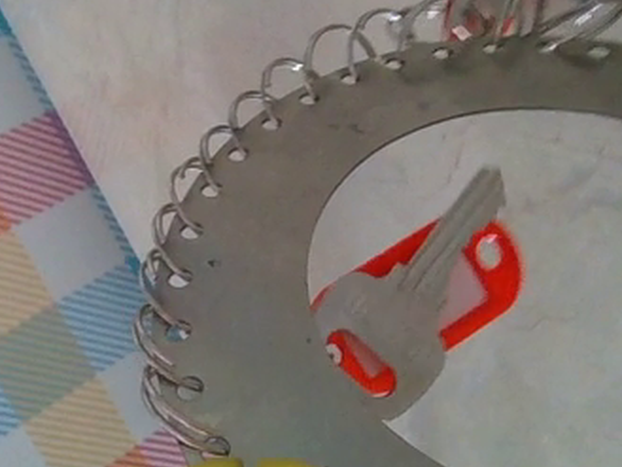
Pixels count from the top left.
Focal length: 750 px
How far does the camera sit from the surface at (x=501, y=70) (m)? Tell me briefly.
Somewhere near 0.159 meters.

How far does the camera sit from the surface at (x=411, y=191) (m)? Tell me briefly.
Somewhere near 0.318 meters.

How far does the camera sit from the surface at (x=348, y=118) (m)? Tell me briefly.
Somewhere near 0.149 meters.

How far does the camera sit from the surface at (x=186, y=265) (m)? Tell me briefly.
Somewhere near 0.129 meters.

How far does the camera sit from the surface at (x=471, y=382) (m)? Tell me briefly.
Somewhere near 0.356 meters.

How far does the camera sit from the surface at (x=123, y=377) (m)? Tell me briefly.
Somewhere near 0.765 meters.

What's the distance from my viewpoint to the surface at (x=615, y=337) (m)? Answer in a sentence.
The camera is 0.271 meters from the surface at (x=615, y=337).

